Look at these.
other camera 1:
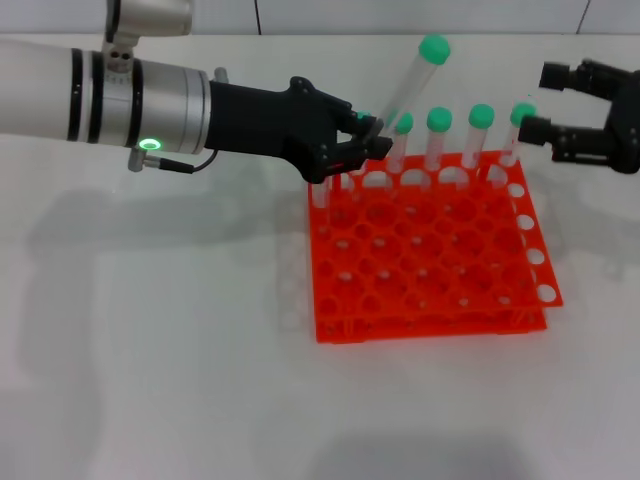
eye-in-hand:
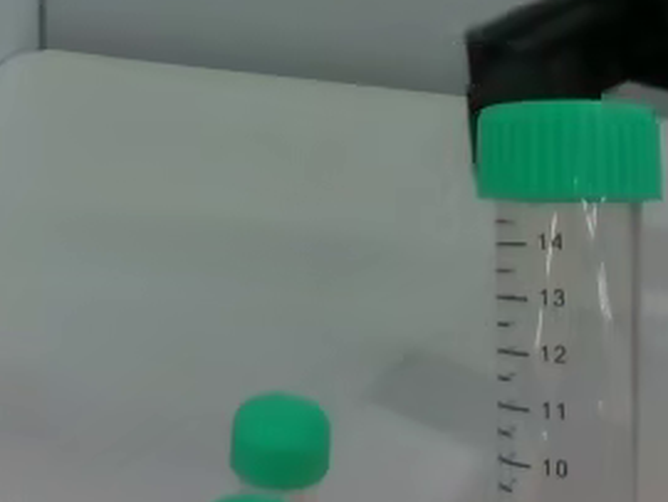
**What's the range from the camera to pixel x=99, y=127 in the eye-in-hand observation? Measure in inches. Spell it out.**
twenty-nine inches

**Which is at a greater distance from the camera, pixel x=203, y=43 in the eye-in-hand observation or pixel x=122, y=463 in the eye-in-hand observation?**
pixel x=203, y=43 in the eye-in-hand observation

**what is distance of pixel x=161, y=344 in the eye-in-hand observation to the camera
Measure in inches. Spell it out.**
twenty-two inches

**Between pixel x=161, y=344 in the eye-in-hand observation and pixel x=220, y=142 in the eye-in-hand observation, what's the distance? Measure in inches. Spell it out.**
seven inches

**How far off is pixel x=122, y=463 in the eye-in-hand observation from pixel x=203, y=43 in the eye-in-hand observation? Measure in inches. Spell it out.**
fifteen inches

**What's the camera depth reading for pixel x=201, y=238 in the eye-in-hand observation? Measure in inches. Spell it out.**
twenty-five inches

